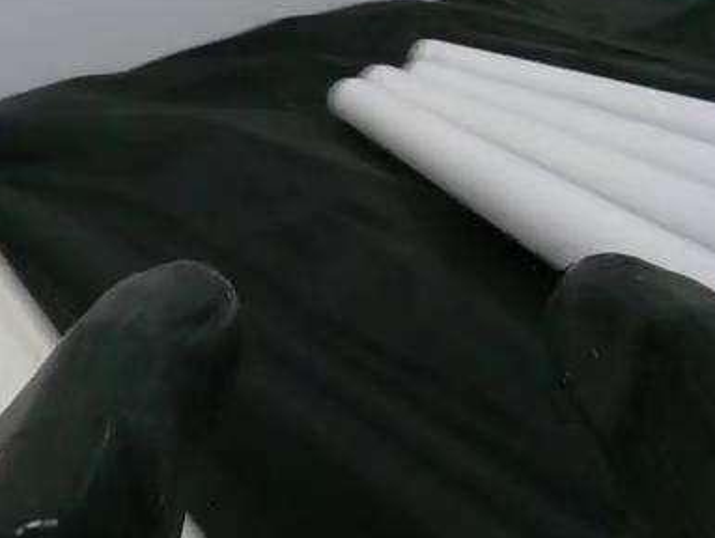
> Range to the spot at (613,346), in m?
0.084
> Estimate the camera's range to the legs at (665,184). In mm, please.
315
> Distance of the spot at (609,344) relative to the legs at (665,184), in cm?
25.4
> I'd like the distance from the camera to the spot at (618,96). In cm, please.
38.6
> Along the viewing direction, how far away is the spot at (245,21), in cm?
59.0
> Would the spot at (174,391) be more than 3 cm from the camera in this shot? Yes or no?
Yes.
